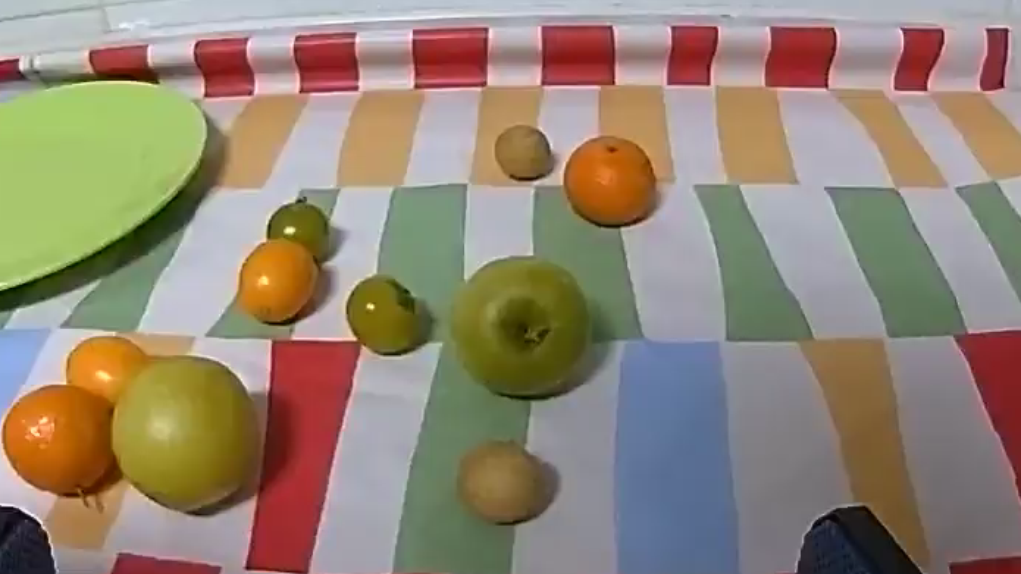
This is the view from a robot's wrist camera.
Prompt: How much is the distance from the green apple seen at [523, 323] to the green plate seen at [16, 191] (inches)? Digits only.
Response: 12.5

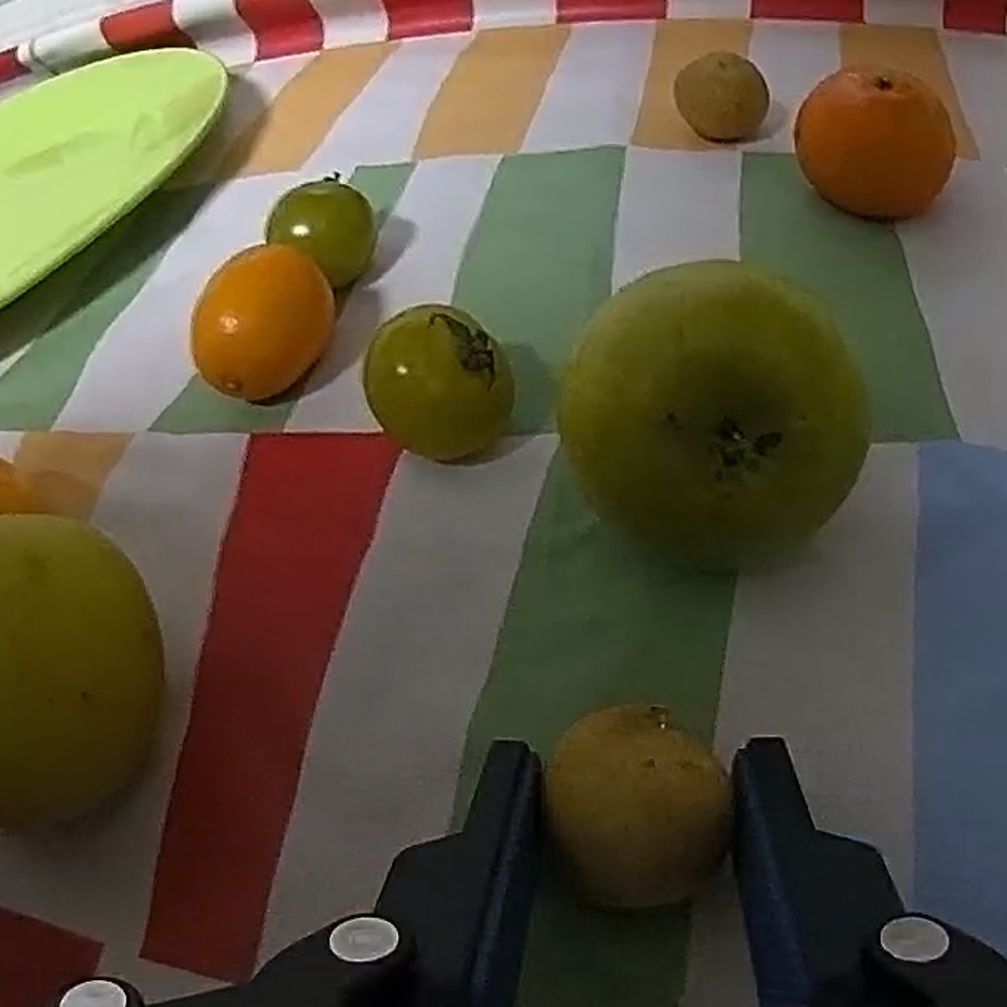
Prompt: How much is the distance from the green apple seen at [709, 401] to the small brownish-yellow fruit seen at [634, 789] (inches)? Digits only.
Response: 2.2

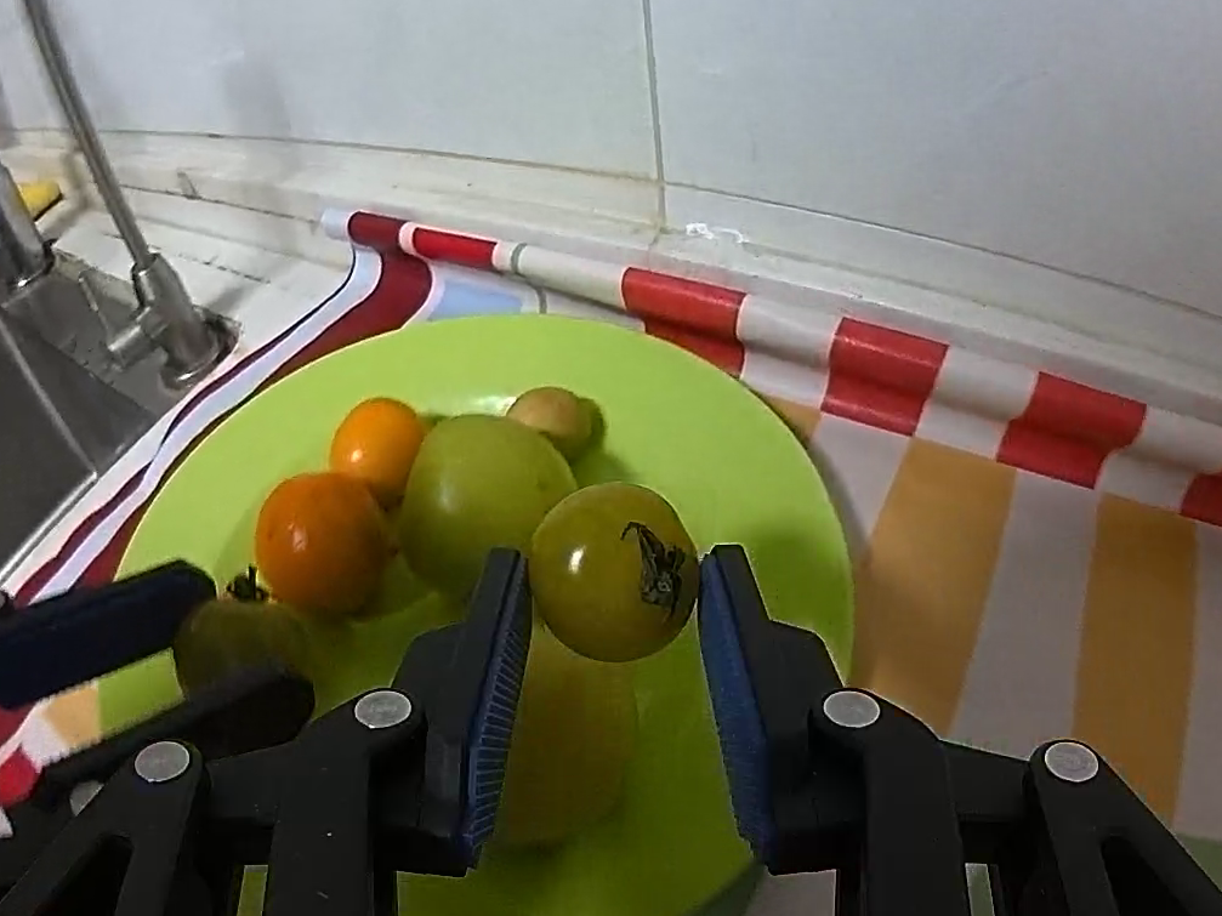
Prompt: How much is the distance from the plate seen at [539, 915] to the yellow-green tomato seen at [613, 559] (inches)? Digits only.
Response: 3.5

